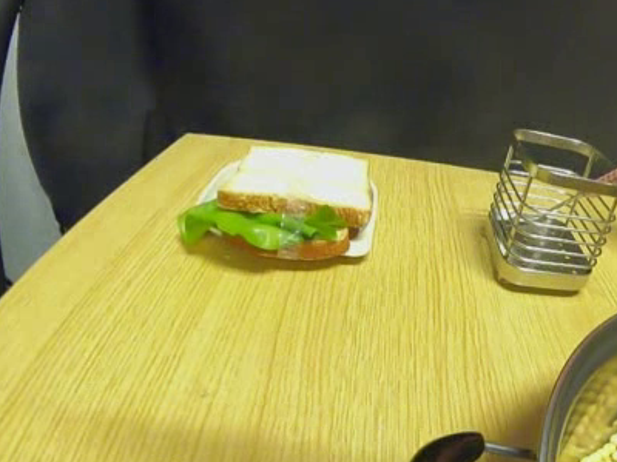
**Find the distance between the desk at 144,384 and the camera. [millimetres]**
It's 231 mm away.

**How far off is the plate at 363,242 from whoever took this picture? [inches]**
13.7 in or so.

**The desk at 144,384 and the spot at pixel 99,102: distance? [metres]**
roughly 0.589 m

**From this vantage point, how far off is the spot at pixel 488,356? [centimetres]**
Close to 26.3 cm.

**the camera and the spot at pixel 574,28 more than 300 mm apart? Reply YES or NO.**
YES.

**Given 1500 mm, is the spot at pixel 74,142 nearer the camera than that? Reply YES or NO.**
YES.

